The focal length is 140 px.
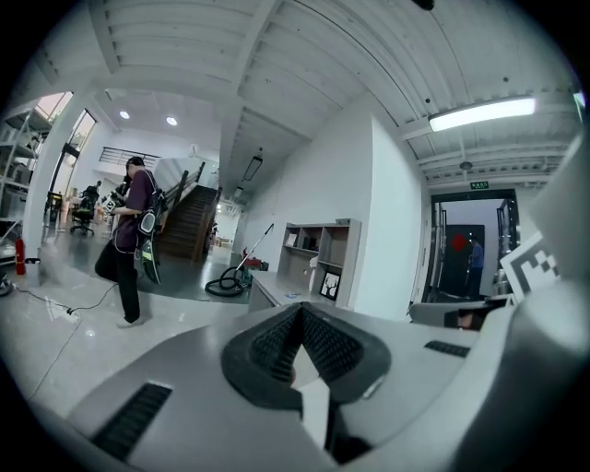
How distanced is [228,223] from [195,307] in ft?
10.934

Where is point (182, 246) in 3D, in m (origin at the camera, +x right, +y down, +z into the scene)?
(-2.702, 0.263, 2.724)

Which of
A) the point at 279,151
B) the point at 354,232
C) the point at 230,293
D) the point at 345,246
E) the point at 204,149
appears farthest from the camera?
the point at 204,149

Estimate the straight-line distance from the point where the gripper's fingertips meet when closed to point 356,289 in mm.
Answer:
918

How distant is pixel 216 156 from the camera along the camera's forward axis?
321.4 centimetres

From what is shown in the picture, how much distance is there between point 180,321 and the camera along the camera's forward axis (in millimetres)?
1048

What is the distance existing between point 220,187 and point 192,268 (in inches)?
112.44

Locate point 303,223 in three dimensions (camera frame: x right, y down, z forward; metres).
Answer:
(0.065, -0.138, 1.611)

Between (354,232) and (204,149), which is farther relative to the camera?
(204,149)

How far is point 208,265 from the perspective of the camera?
2.673 m

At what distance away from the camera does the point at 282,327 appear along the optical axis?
0.269 ft

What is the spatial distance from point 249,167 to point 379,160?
2.553 meters

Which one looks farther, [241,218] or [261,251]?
[241,218]

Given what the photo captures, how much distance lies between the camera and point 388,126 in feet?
3.799

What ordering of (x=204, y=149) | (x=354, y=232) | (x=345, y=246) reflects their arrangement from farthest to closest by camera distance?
(x=204, y=149) > (x=345, y=246) > (x=354, y=232)

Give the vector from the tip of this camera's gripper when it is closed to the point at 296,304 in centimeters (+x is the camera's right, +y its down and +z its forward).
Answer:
(-0.9, 0.2, -0.5)

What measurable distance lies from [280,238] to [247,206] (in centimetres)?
273.7

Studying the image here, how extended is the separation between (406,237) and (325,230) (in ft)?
3.088

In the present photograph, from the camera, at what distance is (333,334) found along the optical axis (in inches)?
2.80

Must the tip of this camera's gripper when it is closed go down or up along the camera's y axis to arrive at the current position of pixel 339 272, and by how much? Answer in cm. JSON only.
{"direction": "down", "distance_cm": 23.2}

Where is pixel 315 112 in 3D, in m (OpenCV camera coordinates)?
(0.236, -1.653, 1.513)

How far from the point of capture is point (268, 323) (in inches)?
2.96

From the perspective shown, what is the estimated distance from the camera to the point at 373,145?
0.961 meters

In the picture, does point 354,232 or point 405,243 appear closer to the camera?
point 354,232

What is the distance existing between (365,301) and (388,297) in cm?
41.7

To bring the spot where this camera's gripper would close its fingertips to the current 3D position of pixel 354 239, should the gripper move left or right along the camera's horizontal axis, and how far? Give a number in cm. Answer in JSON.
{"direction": "right", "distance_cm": 37.1}

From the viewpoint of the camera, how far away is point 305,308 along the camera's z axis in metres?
0.099
